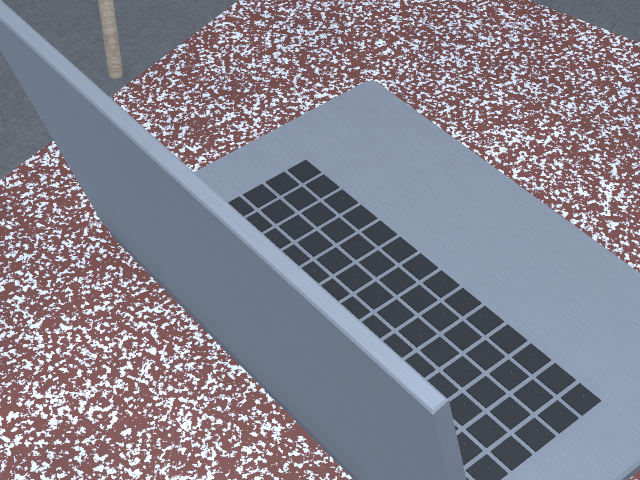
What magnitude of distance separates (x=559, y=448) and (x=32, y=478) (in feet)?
0.948

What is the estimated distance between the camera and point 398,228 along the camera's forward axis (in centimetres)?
77.5

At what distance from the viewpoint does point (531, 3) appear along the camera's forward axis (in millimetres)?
972

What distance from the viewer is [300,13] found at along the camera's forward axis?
3.147 feet

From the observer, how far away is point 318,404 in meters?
0.593

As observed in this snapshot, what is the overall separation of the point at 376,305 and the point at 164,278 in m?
0.129

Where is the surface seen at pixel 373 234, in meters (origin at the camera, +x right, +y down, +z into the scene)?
(0.034, -0.004, 0.769)

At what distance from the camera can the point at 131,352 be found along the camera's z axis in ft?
2.351

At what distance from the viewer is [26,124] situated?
226.1 cm

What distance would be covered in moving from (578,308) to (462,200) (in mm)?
113

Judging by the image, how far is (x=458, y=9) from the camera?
96.5cm

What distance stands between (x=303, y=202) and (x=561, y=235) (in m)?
0.169

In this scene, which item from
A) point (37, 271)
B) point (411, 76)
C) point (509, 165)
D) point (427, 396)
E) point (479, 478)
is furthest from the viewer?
point (411, 76)

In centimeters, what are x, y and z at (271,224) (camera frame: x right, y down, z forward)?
(-3.1, -1.0, 77.5)

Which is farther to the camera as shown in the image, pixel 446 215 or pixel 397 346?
pixel 446 215

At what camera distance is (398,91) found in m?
0.891

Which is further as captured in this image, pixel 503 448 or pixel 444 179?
pixel 444 179

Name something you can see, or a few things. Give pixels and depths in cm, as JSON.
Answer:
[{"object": "laptop", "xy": [393, 261], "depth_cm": 75.4}]
